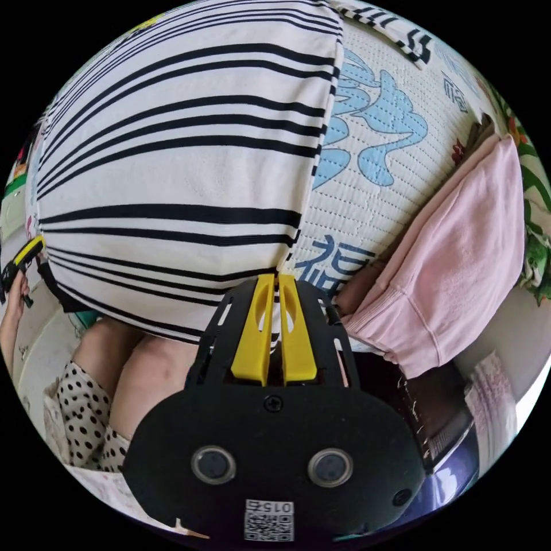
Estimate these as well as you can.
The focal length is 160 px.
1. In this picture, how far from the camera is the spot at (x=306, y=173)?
About 0.132 metres.
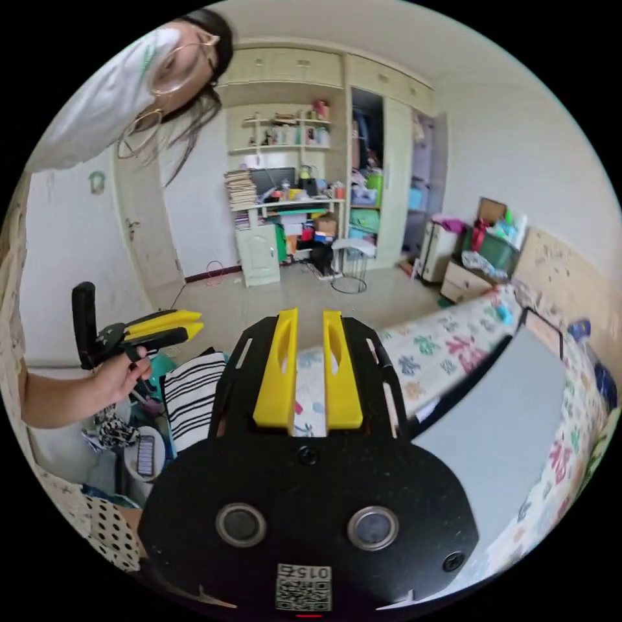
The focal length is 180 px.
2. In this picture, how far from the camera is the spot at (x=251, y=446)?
About 0.047 metres.
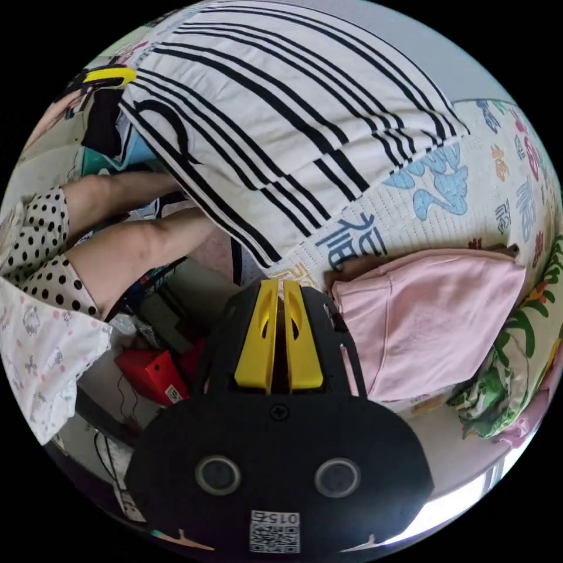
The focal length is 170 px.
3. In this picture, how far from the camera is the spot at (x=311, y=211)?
About 0.262 metres.
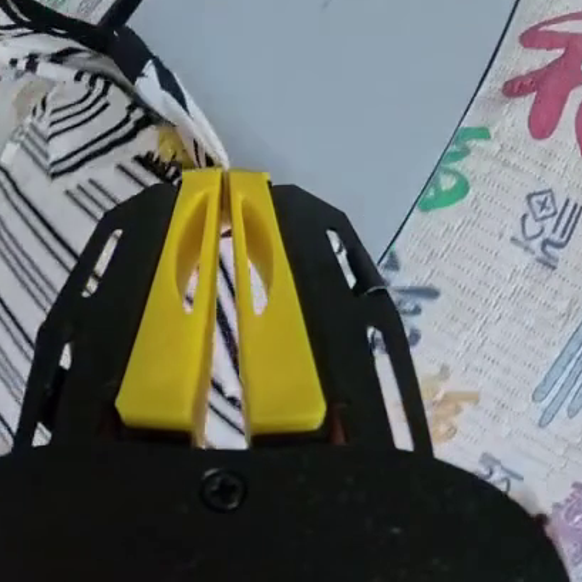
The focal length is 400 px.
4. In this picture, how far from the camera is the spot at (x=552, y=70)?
About 0.396 metres.
